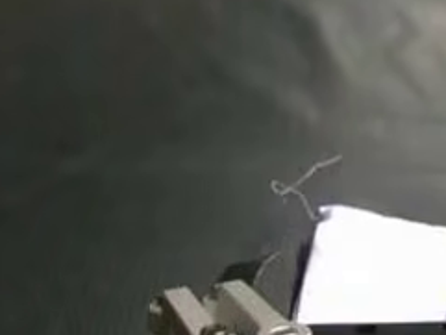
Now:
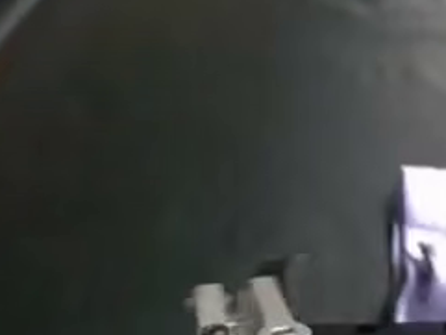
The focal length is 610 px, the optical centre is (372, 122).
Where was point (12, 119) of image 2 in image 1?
out of view
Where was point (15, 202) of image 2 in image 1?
out of view
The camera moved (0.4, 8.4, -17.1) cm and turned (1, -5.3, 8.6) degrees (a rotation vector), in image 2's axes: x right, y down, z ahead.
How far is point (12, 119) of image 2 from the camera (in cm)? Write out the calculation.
Same point in image 1: out of view, so can't triangulate
Depth by eye ≈ 36.0 cm
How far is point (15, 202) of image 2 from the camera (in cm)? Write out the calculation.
Same point in image 1: out of view, so can't triangulate
Depth by eye ≈ 31.0 cm
